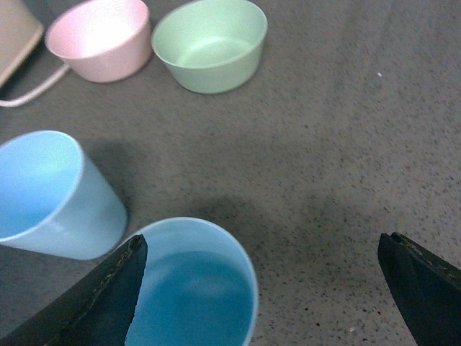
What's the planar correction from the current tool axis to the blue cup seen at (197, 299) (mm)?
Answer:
Shift 32 mm left and 110 mm down.
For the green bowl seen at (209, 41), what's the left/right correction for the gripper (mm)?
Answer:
Looks like 36 mm left.
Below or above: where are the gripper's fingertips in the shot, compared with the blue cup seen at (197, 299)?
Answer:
In the shot, the gripper's fingertips are above the blue cup seen at (197, 299).
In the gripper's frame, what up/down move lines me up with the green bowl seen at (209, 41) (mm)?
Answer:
Shift 37 mm up.
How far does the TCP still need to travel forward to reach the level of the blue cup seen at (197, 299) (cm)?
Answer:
About 5.8 cm, forward only.
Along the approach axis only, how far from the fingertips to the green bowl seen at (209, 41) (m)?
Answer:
0.313 m from the fingertips.
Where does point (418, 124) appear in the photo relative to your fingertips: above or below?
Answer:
Point (418, 124) appears above the fingertips in the photo.
